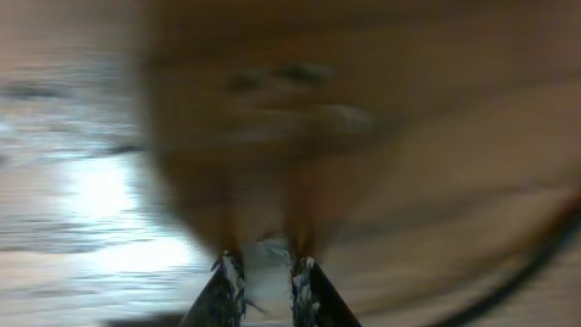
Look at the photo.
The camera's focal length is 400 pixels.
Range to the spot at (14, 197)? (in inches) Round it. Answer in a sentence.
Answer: The distance from the camera to the spot at (14, 197) is 3 in.
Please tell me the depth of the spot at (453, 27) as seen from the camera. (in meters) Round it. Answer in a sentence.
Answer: From the viewpoint of this photo, the spot at (453, 27) is 0.08 m away.
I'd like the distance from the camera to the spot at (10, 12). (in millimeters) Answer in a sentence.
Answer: From where the picture was taken, the spot at (10, 12) is about 66 mm away.
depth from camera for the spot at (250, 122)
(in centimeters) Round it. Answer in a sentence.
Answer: From where the picture was taken, the spot at (250, 122) is about 8 cm away.
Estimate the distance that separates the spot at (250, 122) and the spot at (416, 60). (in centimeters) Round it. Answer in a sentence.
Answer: distance from the spot at (250, 122) to the spot at (416, 60) is roughly 3 cm
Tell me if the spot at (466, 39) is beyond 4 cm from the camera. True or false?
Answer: True
